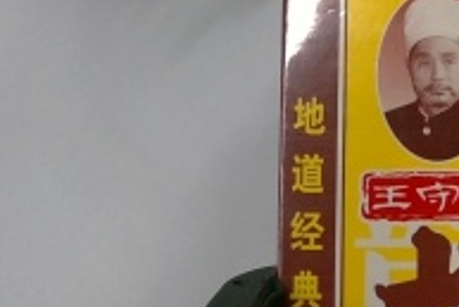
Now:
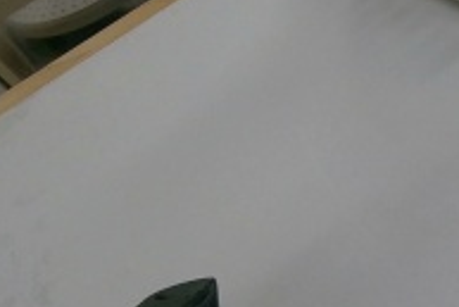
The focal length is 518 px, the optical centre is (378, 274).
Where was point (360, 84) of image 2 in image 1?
[97, 89]
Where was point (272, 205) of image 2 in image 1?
[12, 261]
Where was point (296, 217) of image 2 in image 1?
[40, 272]
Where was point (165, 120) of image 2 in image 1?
out of view
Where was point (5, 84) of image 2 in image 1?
out of view
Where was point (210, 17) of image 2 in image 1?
out of view
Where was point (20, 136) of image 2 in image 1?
out of view
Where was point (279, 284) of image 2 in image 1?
out of view
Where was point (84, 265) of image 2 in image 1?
out of view
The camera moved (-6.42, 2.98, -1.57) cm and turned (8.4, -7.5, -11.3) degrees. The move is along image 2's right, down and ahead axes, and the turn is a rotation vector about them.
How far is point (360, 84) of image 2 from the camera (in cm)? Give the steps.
In image 1: (97, 89)
Lens distortion: small
With the camera's turn undone = (97, 89) rotated by (-8.4, 7.5, 11.3) degrees = (219, 138)
Disparity in x = 219 − 360 = -141 px
Pixels from centre = 219 − 378 = -159 px
Depth = (focal length × move right − pixels from centre × move ahead) ÷ disparity = (518 × (-6.42) − (-159) × (-1.57)) ÷ (-141) = (-3325.56 − 249.63) ÷ (-141) = -3575.19 ÷ (-141) = 25.4 cm
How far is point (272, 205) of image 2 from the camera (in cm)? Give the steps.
In image 1: (12, 261)
Lens distortion: small
With the camera's turn undone = (12, 261) rotated by (-8.4, 7.5, 11.3) degrees = (107, 275)
Disparity in x = 107 − 272 = -165 px
Pixels from centre = 107 − 378 = -271 px
Depth = (focal length × move right − pixels from centre × move ahead) ÷ disparity = (518 × (-6.42) − (-271) × (-1.57)) ÷ (-165) = (-3325.56 − 425.47) ÷ (-165) = -3751.03 ÷ (-165) = 22.7 cm
